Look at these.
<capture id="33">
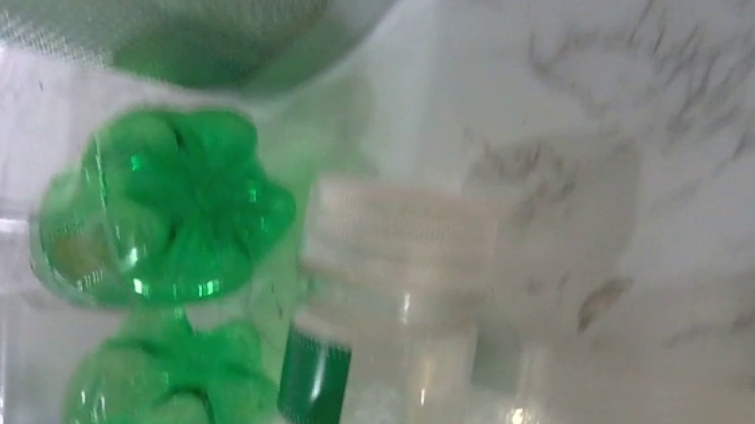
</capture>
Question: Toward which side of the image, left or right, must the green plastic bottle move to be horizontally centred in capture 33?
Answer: Right.

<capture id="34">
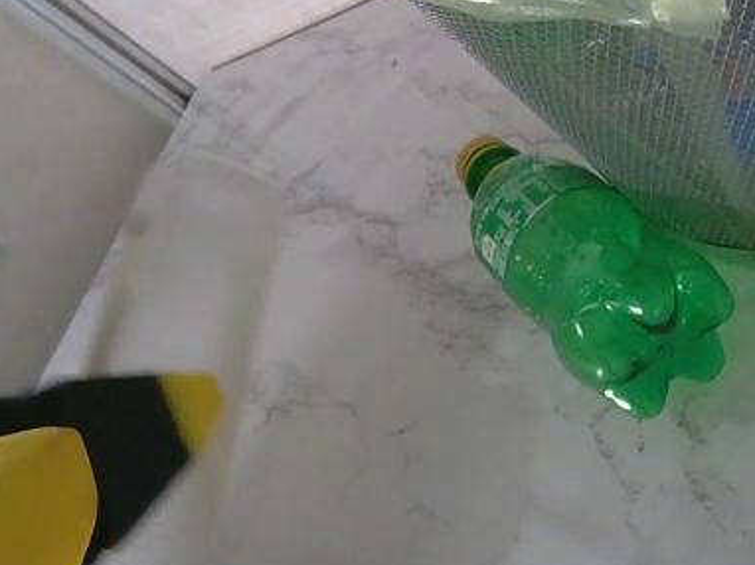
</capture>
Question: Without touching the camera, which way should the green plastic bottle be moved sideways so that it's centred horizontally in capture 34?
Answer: Left.

